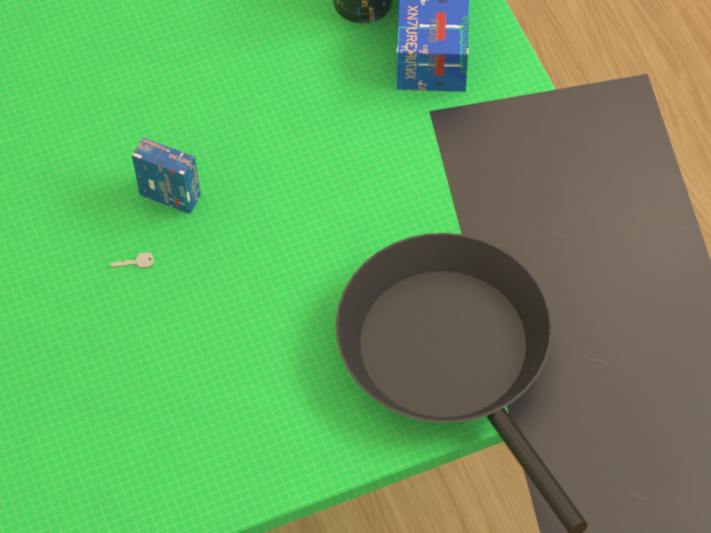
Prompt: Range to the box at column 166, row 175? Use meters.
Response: ~2.23 meters

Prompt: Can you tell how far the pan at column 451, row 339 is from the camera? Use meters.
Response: ~2.19 meters

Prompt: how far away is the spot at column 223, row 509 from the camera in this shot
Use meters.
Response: ~2.09 meters

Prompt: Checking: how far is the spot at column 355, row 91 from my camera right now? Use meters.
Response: ~2.37 meters

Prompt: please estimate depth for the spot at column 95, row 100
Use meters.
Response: ~2.37 meters

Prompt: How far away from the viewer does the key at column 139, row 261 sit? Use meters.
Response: ~2.25 meters

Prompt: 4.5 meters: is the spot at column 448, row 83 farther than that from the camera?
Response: no

